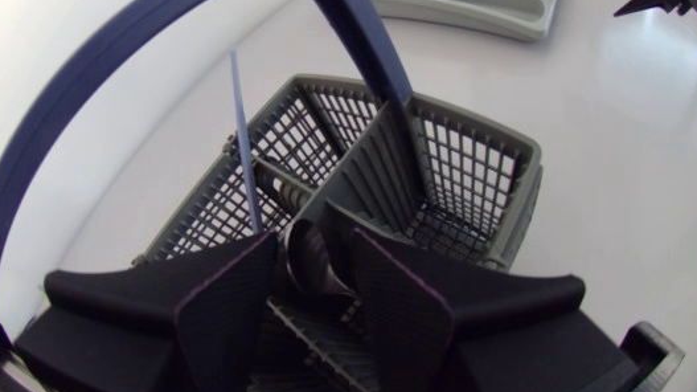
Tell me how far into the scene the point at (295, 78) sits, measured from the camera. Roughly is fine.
175 mm.
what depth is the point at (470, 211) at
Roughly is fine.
183 mm.
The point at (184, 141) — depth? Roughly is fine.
420 mm.
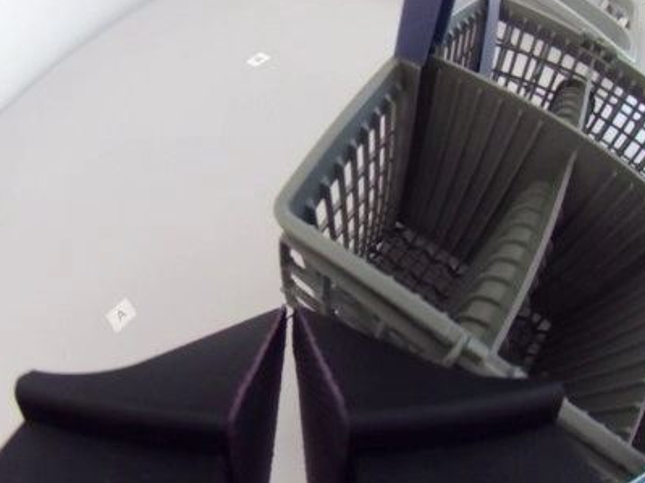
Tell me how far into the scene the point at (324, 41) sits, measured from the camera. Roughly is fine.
294 mm.
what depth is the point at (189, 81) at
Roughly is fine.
283 mm.
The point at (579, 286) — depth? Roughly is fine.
142 mm.
